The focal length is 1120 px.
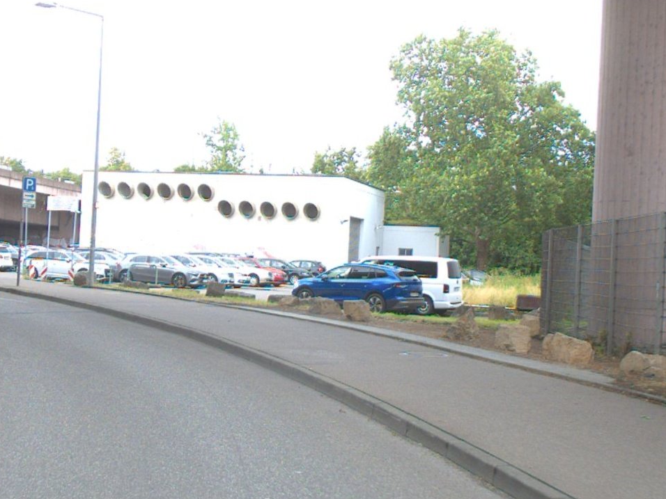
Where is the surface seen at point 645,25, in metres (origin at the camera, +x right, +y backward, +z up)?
(5.80, -21.30, 3.97)

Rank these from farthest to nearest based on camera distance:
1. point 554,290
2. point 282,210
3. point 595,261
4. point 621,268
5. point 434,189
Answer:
point 434,189 > point 282,210 > point 554,290 > point 595,261 > point 621,268

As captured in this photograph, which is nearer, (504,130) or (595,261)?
(595,261)

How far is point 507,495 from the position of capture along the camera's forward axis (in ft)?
23.8

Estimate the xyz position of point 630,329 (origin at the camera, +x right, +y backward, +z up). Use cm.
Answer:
(464, -1783, -119)

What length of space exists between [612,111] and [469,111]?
58.9m

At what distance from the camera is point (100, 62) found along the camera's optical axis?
3529 cm

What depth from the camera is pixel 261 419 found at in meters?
10.2

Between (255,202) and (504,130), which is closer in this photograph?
(255,202)

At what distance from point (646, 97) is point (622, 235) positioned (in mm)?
3718

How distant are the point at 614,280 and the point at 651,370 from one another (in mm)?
4973

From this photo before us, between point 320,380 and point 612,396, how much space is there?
321 centimetres

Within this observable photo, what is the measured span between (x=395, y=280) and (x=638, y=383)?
78.5 ft

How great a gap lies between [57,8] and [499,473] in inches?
1155

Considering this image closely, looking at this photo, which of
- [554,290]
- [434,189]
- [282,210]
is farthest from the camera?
[434,189]

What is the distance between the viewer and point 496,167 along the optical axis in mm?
78973

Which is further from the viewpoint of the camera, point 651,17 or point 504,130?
point 504,130

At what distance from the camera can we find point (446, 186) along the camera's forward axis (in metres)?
78.2

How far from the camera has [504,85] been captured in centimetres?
7899

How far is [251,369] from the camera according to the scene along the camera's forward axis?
1422cm

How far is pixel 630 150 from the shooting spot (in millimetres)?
21341

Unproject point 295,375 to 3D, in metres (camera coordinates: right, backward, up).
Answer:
(-0.47, -13.64, -1.46)

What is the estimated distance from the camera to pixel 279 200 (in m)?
75.0
